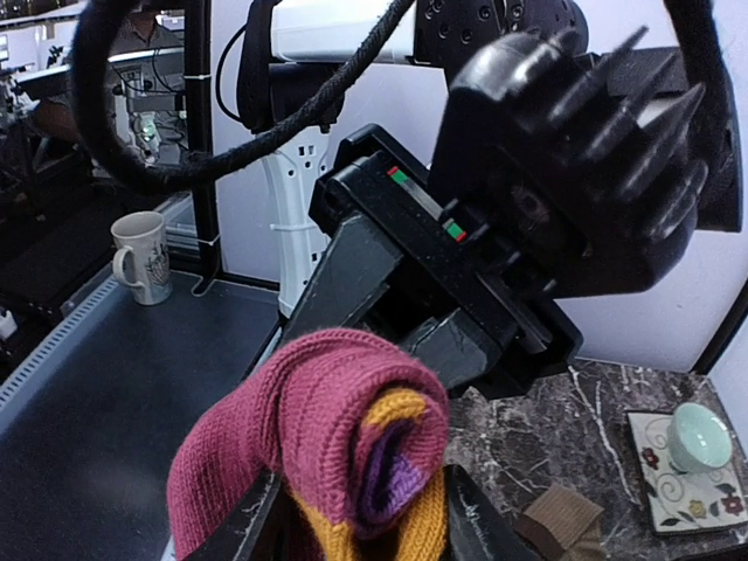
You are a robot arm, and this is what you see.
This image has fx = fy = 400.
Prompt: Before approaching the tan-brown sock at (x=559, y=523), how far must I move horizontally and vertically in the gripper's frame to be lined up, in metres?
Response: 0.224 metres to the right; 0.319 metres down

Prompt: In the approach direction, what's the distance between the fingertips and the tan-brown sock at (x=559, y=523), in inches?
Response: 5.8 inches

